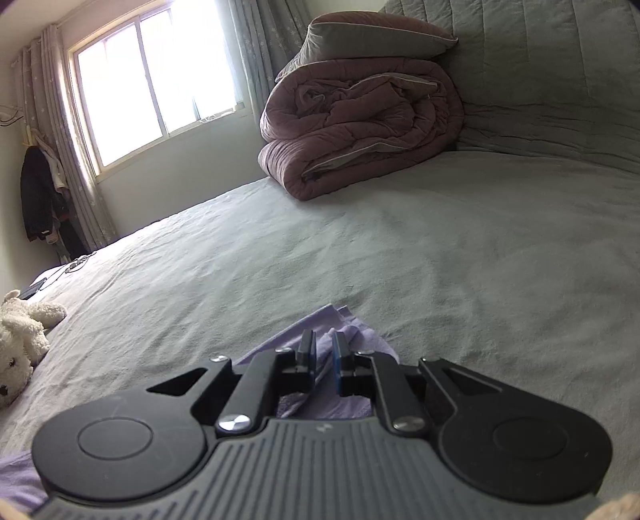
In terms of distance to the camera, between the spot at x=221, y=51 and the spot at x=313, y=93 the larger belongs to the spot at x=221, y=51.
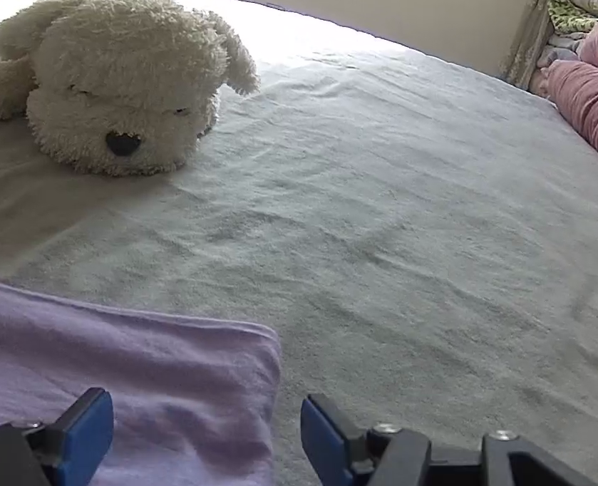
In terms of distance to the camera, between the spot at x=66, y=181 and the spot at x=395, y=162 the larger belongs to the spot at x=395, y=162.
